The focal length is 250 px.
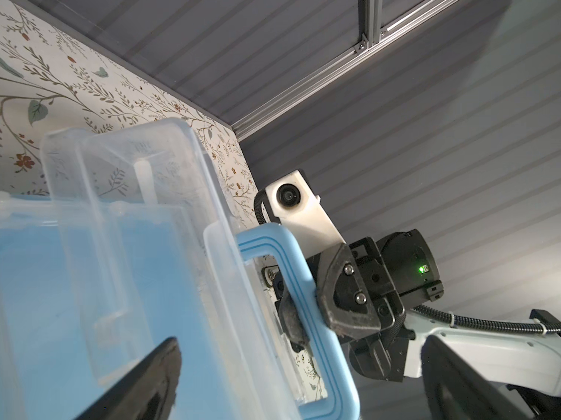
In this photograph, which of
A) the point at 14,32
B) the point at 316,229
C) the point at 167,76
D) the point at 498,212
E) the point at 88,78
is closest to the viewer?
the point at 316,229

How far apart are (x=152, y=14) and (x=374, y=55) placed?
0.54 meters

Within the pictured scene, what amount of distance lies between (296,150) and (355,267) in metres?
0.60

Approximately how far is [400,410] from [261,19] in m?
0.94

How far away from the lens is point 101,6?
376 mm

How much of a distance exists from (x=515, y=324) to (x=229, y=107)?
2.356ft

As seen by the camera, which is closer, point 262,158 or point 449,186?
point 449,186

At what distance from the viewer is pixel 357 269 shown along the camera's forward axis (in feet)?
0.61

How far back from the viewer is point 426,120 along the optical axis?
62.6 centimetres

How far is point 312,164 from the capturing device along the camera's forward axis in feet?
2.41

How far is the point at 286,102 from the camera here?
0.75m

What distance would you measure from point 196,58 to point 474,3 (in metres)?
0.69

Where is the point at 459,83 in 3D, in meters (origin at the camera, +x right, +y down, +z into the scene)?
(0.458, -0.301, 0.599)

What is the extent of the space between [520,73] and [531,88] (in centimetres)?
4.3

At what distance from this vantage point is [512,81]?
560 millimetres

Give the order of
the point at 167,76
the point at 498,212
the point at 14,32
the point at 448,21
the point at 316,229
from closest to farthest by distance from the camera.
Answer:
1. the point at 316,229
2. the point at 14,32
3. the point at 167,76
4. the point at 498,212
5. the point at 448,21

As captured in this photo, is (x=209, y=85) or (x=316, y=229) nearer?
(x=316, y=229)

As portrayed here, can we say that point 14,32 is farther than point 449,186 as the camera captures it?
No

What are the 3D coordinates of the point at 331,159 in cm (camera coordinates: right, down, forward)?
(15.2, -13.6, 71.4)

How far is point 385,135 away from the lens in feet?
2.17

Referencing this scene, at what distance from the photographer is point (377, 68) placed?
2.193ft

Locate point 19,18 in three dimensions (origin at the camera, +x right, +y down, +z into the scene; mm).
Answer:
(-283, -196, 296)

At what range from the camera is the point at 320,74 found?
0.70 meters
